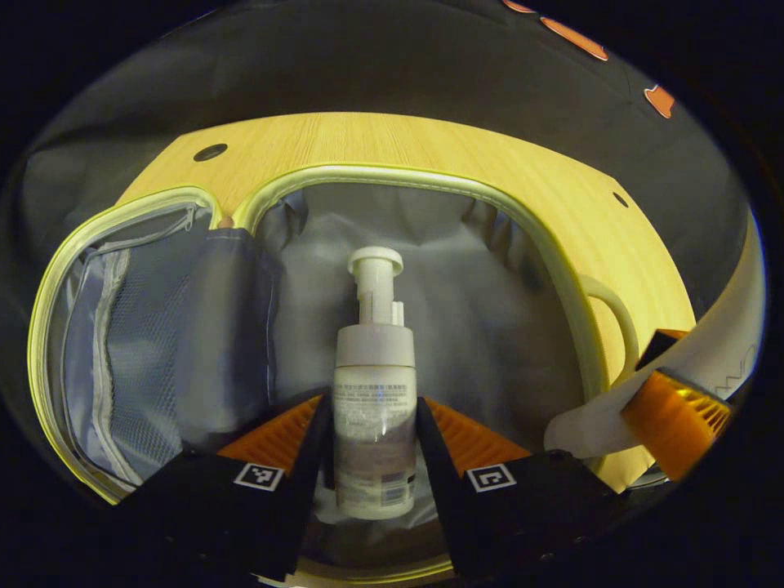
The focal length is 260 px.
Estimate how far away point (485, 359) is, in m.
0.191
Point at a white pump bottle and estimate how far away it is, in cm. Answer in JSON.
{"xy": [375, 374], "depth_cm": 12.4}
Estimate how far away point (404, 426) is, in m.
0.115
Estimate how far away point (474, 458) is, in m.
0.078
